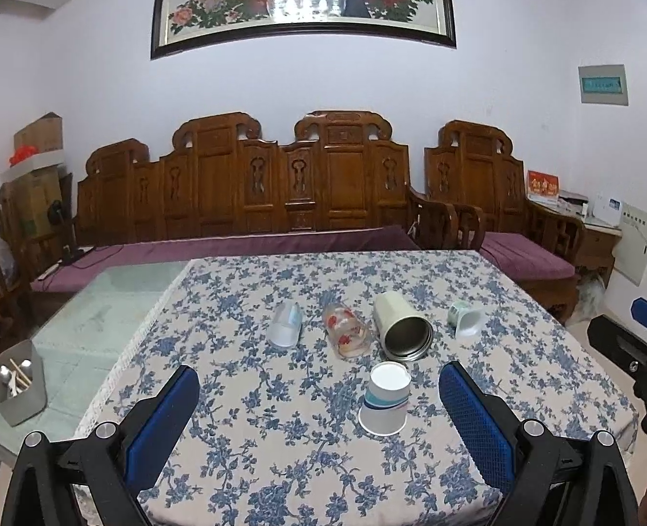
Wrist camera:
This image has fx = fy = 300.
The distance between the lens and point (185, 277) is 2.7 feet.
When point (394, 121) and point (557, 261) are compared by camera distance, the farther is point (394, 121).
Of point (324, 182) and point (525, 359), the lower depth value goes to point (525, 359).
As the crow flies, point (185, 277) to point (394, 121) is 4.4 feet.
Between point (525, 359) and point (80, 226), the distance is 7.7 feet.
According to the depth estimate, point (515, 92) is 4.7 feet from the camera.
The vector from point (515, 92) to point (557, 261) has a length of 3.8 feet.
